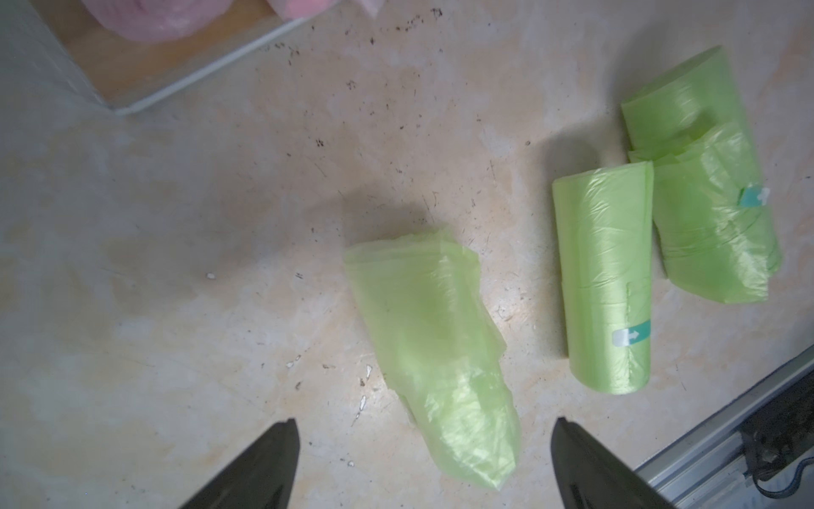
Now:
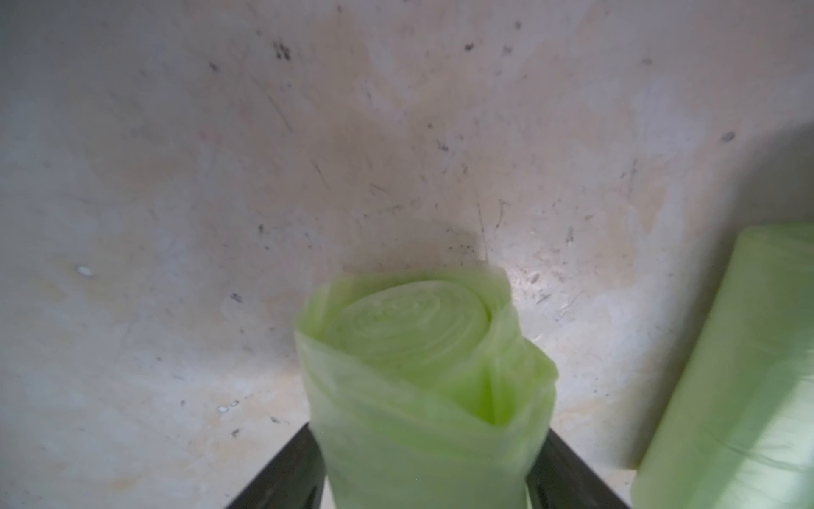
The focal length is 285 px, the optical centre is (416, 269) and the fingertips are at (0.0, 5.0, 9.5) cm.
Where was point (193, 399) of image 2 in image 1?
[270, 360]
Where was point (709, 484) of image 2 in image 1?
[586, 316]
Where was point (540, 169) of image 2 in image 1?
[447, 173]
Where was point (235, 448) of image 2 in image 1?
[298, 400]
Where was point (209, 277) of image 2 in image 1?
[283, 265]
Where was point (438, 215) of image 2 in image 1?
[404, 205]
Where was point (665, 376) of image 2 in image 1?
[557, 278]
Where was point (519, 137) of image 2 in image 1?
[433, 160]
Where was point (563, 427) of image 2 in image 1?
[512, 330]
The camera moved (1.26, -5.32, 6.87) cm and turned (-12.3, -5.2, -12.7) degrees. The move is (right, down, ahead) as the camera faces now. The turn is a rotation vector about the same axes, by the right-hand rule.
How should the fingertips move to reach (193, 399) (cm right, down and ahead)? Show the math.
Same point in image 1: (270, 360)
Lens distortion: small
With the camera's turn undone = (270, 360) rotated by (12.3, 5.2, 12.7) degrees = (297, 265)
Shift in y = 265 - 399 = -134 px
Pixels from centre = 265 - 269 = -4 px
Depth = (focal length · move down - pixels from centre · move ahead) / shift = (285 · (-5.32) - (-4) · 6.87) / (-134) = (-1516.2 - (-27.48)) / (-134) = -1488.72 / (-134) = 11.1 cm
Right of the camera ≈ -8.7 cm
Down from the camera ≈ 4.7 cm
Offset = (right, down, depth) - fingertips = (-8.7, 4.7, 11.1) - (0.0, 5.0, 9.5) = (-8.7, -0.3, 1.6) cm
Is that point where the fingertips would close? no
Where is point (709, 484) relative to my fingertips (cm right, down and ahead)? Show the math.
Same point in image 1: (586, 316)
Lens distortion: small
With the camera's turn undone = (586, 316) rotated by (12.3, 5.2, 12.7) degrees = (609, 296)
Shift in y = 296 - 484 = -188 px
Pixels from centre = 296 - 269 = 27 px
Depth = (focal length · move down - pixels from centre · move ahead) / shift = (285 · (-5.32) - 27 · 6.87) / (-188) = (-1516.2 - 185.49) / (-188) = -1701.69 / (-188) = 9.1 cm
Right of the camera ≈ 9.4 cm
Down from the camera ≈ 6.4 cm
Offset = (right, down, depth) - fingertips = (9.4, 6.4, 9.1) - (0.0, 5.0, 9.5) = (9.4, 1.4, -0.4) cm
Is that point where the fingertips would close? no
